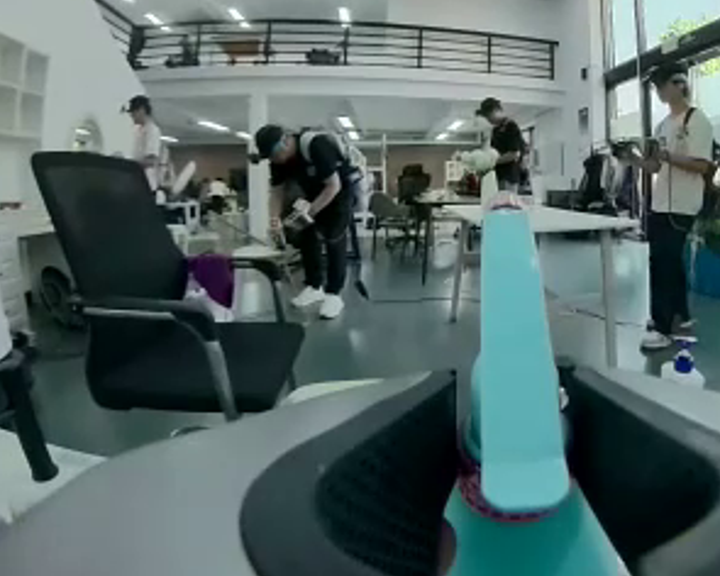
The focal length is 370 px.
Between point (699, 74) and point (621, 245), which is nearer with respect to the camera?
point (699, 74)

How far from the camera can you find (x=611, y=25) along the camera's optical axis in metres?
3.519

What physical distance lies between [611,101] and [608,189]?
4.904 ft

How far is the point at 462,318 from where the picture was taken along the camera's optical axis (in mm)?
2306

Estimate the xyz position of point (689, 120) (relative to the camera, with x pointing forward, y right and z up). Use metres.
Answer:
(1.140, 1.530, 0.748)

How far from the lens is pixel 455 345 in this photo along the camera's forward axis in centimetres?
195.5

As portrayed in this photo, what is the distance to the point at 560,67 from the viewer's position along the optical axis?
183.25 inches

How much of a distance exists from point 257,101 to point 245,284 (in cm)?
318.2

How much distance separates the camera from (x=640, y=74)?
10.307ft

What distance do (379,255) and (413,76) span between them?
2.752 metres

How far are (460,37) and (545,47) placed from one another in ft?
5.013

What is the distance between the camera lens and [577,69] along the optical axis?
4.220 metres

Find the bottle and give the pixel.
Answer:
[518, 572]

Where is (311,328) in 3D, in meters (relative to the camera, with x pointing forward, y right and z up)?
(2.390, -0.295, -0.243)

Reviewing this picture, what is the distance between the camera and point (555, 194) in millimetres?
4948

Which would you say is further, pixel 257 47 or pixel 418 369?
pixel 257 47

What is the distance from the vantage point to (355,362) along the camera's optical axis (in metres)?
1.927

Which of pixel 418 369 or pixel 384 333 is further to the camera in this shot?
pixel 384 333
